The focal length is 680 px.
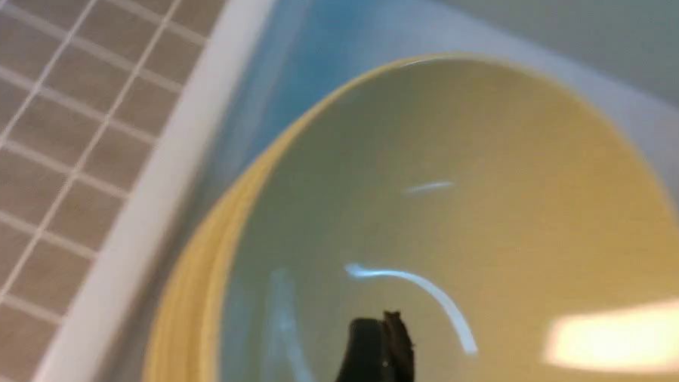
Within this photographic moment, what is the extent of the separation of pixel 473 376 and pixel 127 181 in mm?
261

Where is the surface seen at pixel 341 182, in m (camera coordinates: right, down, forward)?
(0.001, -0.004, 0.307)

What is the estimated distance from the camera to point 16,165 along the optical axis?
44.3cm

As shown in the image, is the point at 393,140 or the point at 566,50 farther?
the point at 566,50

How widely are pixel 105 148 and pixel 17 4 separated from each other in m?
0.126

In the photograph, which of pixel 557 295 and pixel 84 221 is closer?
pixel 557 295

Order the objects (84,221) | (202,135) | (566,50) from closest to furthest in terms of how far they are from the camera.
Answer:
(202,135) < (84,221) < (566,50)

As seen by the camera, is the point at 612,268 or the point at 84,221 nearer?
the point at 612,268

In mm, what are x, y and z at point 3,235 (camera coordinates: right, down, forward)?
(-212, 28, 425)

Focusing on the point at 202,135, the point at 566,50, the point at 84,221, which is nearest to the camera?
the point at 202,135

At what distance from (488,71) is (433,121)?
32mm

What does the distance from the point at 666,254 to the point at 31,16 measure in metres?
0.432

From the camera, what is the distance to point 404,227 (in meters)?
0.342

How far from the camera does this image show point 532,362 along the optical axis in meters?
0.340

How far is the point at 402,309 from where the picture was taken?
0.347 meters

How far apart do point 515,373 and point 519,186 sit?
3.66 inches

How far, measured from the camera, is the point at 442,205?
0.342 m

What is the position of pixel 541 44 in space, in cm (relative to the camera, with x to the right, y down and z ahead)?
(16.6, -12.1, 57.2)

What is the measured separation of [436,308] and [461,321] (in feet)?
0.046

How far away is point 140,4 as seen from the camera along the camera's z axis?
1.675ft

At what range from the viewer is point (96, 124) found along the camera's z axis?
0.468 metres

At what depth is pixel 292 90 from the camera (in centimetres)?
50.5

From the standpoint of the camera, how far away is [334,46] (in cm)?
52.7
